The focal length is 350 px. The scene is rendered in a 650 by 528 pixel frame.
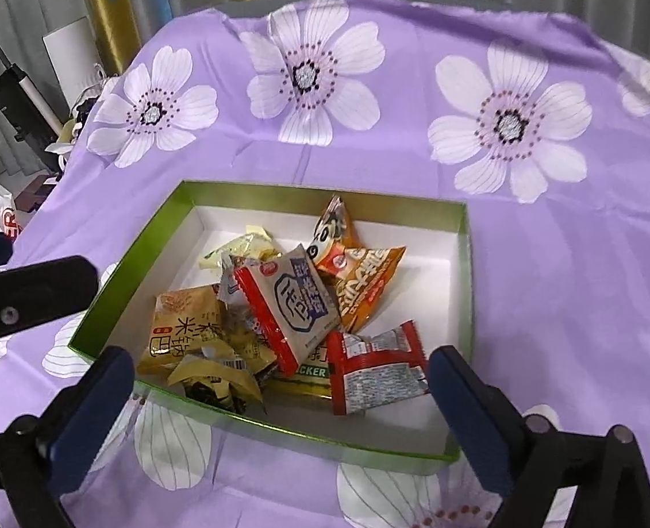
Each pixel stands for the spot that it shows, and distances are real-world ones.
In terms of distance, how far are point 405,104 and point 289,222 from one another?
258 millimetres

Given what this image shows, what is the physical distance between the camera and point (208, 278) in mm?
332

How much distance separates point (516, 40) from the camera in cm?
34.6

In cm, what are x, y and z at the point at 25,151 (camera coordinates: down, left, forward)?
(-57.6, 154.2, 126.9)

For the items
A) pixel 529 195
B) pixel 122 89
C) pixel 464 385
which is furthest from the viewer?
pixel 122 89

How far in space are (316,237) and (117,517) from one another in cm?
27.8

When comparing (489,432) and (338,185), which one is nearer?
(489,432)

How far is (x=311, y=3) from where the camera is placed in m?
0.408

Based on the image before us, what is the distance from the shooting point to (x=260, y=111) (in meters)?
0.514

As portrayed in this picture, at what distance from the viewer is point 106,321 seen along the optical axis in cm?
24.5

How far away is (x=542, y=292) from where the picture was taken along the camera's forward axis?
0.942 feet

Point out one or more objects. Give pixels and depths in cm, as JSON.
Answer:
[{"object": "snack packet", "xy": [377, 366], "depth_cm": 23.1}, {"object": "orange rice-cracker packet", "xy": [183, 326], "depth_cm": 25.6}]

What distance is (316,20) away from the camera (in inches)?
16.53

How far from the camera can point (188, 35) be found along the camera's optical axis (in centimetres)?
47.8

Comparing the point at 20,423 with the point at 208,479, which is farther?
the point at 208,479

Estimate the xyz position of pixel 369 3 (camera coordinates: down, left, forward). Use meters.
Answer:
(-0.356, -0.073, 0.387)

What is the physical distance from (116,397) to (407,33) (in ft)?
1.655

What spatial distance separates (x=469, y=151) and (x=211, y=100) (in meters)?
0.412
